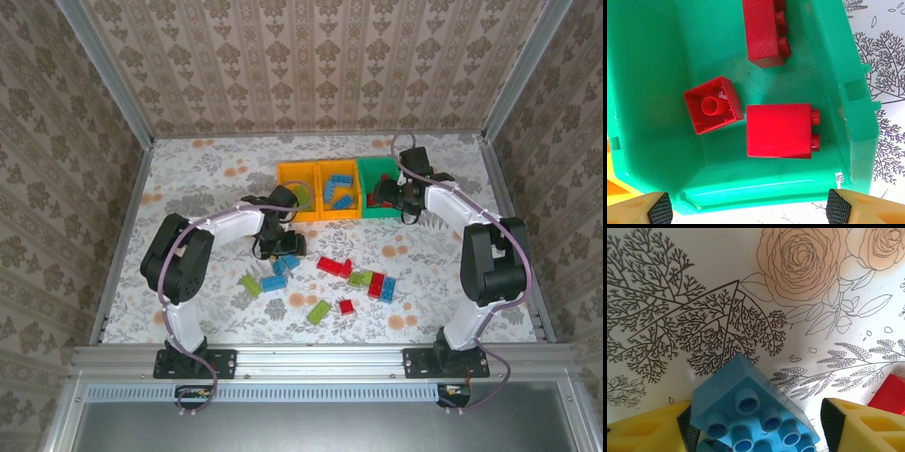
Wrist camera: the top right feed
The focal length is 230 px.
how far is the green container at pixel (646,62) from point (761,185) in real life
[A] 4.0 inches
[B] 0.5 inches
[C] 1.0 inches
[D] 2.0 inches
A

In this image, is point (731,47) over 20 inches away from the camera?
[A] No
[B] Yes
A

the depth at the green container at pixel (646,62)?
[A] 11.8 inches
[B] 5.4 inches
B

Measure the straight-line distance from point (615,93) to point (798,67).
[A] 4.5 inches
[B] 15.5 inches
[C] 8.4 inches
[D] 2.5 inches
A

How far does the camera sit from point (880,80)?
[A] 1.3 inches
[B] 2.8 inches
[C] 5.9 inches
[D] 12.6 inches
C

i need the depth for point (615,93)
[A] 4.4 inches
[B] 7.2 inches
[C] 11.7 inches
A

Tell me the distance from the viewpoint to point (808,80).
[A] 2.7 inches
[B] 9.7 inches
[C] 4.1 inches
[D] 6.3 inches
D

